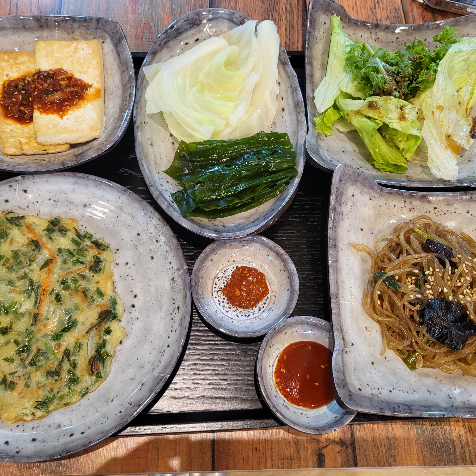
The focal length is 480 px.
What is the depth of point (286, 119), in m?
0.42
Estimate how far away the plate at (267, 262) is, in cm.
39.9
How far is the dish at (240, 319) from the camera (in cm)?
39.9
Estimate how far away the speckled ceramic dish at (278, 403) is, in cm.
37.6
